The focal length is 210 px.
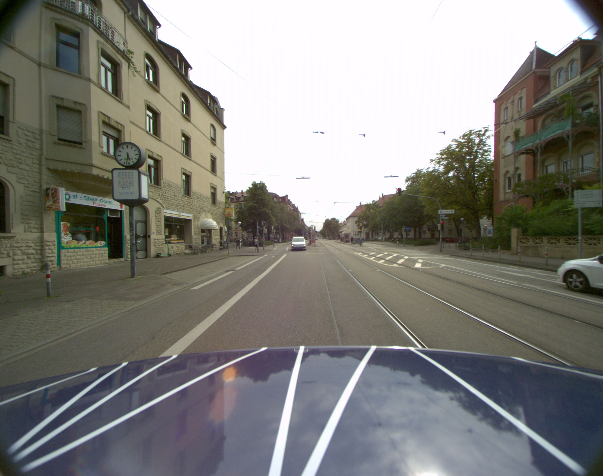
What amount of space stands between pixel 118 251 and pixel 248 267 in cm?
733

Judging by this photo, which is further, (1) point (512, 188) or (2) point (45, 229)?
(1) point (512, 188)

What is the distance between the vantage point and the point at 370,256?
656 inches

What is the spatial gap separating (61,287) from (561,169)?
33.0 m

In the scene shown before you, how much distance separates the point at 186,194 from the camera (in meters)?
19.1

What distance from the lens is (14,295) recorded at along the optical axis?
236 inches

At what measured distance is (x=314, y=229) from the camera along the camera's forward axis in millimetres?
35109

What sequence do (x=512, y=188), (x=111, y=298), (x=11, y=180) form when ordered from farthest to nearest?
(x=512, y=188) > (x=11, y=180) > (x=111, y=298)

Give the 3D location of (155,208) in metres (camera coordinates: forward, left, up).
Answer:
(14.81, 10.30, 2.26)

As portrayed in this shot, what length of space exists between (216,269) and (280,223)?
41374 mm

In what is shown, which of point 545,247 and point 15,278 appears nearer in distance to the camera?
point 15,278

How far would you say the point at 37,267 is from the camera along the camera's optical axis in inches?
334

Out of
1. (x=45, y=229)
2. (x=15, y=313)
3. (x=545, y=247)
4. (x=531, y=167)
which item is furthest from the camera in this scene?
(x=531, y=167)

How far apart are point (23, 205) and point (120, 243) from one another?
168 inches

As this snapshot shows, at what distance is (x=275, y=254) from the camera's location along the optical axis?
73.6 ft

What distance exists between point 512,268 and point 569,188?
36.2 ft

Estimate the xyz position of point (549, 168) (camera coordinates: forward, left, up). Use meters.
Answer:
(20.51, -23.86, 6.98)

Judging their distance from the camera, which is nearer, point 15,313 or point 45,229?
point 15,313

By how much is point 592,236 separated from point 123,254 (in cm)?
2669

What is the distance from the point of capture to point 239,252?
71.7 feet

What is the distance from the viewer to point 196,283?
338 inches

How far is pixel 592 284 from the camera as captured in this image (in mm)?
5459

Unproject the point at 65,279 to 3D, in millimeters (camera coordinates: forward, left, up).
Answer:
(8097, 9066, -1499)
